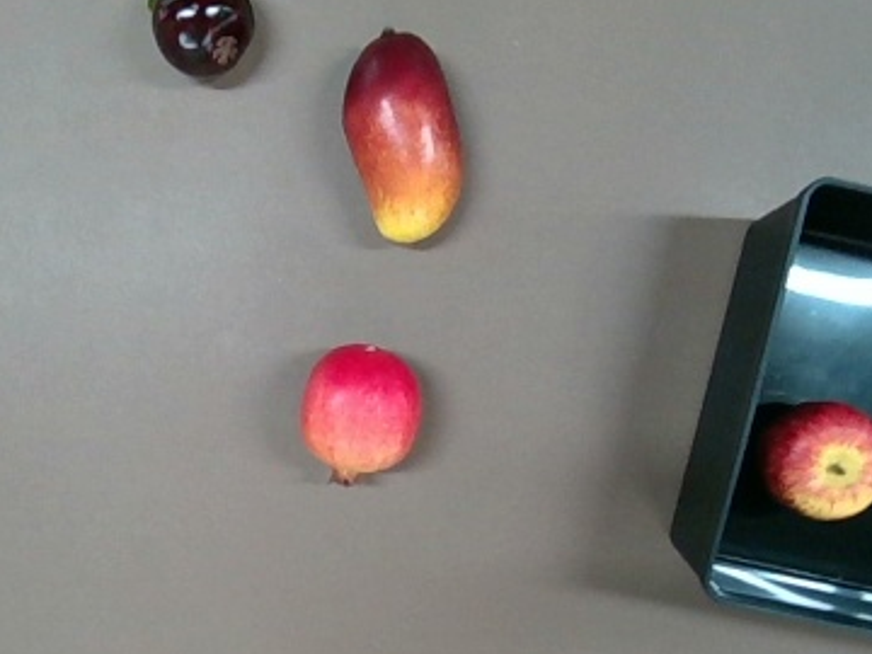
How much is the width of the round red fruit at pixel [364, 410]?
7.4 centimeters
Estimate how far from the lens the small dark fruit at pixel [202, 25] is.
54.6 centimeters
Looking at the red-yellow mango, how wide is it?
6.6 centimeters
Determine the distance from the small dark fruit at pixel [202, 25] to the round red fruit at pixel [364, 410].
24.4 centimeters
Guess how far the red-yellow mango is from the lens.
54.4 centimeters
